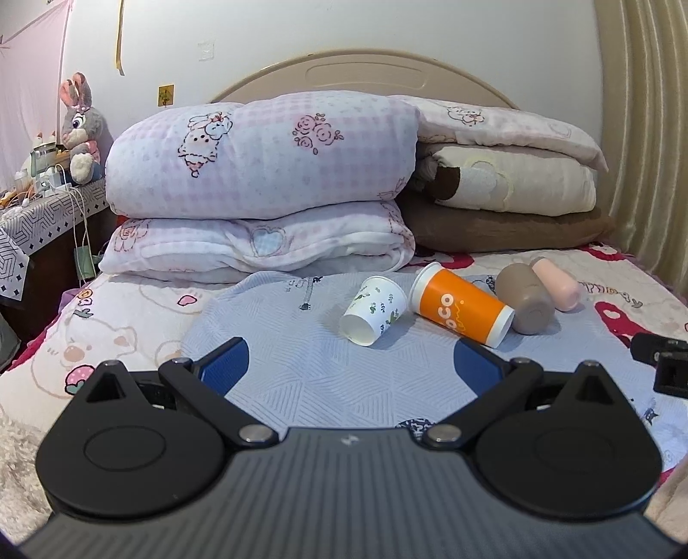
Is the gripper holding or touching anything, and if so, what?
The gripper is open and isn't holding anything.
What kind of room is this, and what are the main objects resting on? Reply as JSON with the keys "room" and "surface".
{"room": "bedroom", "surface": "light blue cloth spread on a bed"}
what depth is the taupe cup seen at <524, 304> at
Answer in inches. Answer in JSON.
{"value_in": 15.3}
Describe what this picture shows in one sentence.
A black and grey gripper faces four cups lying on a light blue cloth on a bed, with folded quilts and a pillow stacked against the headboard behind them.
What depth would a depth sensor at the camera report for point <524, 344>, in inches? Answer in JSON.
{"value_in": 15.3}
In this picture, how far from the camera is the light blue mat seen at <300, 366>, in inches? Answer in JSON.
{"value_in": 14.3}
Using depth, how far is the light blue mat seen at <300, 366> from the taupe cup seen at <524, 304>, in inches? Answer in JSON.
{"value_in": 12.0}
